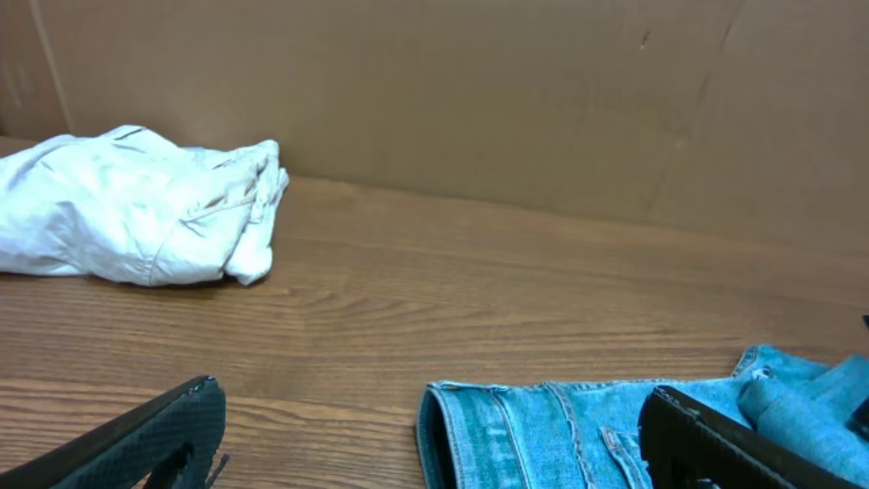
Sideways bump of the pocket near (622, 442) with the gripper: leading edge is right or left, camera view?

right

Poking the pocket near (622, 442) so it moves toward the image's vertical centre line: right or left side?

right

